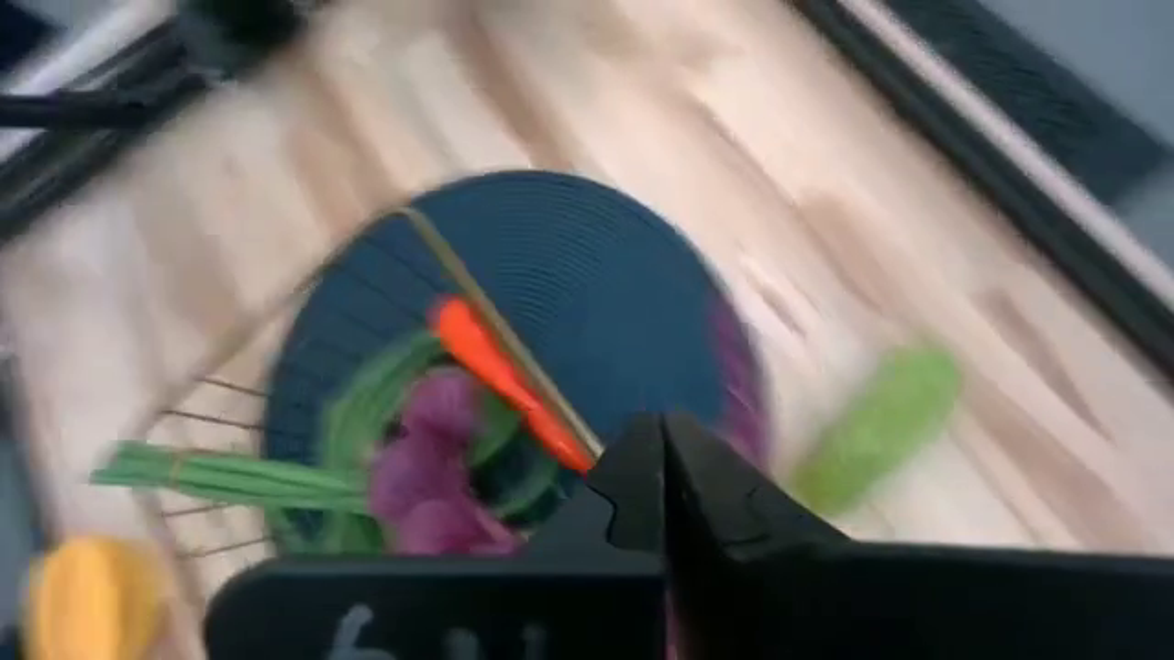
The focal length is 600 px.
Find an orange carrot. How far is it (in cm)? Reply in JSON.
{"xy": [459, 329], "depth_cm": 38.8}
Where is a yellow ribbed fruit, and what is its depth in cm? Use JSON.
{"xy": [96, 587], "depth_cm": 41.9}
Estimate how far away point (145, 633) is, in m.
0.439
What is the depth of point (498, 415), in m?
0.392
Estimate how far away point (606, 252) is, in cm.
43.3
